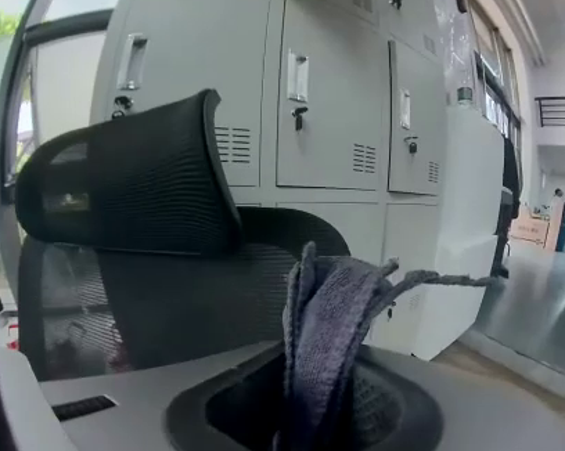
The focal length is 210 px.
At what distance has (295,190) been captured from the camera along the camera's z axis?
0.400 meters

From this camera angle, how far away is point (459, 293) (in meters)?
0.660

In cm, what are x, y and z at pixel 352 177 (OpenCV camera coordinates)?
(15.3, -10.7, 44.3)

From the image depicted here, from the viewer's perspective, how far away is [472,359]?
66.1 cm

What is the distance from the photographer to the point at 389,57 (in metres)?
0.435

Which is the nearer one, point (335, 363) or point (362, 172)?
point (335, 363)

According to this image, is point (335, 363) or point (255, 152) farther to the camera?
point (255, 152)

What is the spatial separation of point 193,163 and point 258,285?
0.120 metres

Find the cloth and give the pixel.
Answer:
[324, 324]

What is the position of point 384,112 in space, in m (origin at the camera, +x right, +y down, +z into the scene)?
(0.246, -0.286, 0.452)

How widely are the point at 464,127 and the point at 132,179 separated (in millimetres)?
949

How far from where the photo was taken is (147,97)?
28.9 centimetres

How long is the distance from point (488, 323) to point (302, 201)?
1303mm

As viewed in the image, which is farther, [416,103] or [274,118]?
[416,103]

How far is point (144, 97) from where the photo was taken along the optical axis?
28.8cm

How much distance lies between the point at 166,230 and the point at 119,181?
0.077 metres

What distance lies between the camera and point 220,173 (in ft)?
0.456

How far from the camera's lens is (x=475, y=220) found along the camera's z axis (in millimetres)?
659
